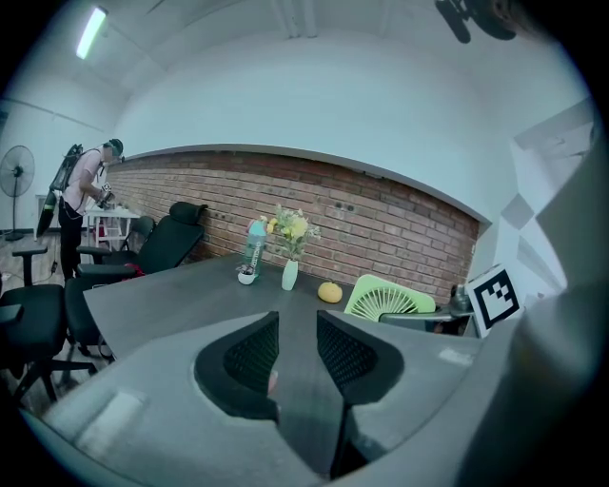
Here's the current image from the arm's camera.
In this image, which is closer: the fan at (390, 298) or the surface at (232, 269)?
fan at (390, 298)
Say which is more distant from the camera: the surface at (187, 164) or the surface at (347, 197).
surface at (187, 164)
For this image, is the camera closer to the surface at (350, 309) or not, when compared with the surface at (194, 135)? Reply YES or NO.
YES
